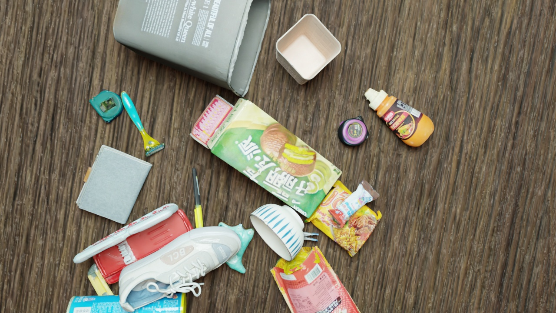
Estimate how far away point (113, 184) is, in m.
0.765
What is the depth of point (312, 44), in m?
0.705
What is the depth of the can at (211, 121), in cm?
77.1
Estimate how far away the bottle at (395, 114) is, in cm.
79.2
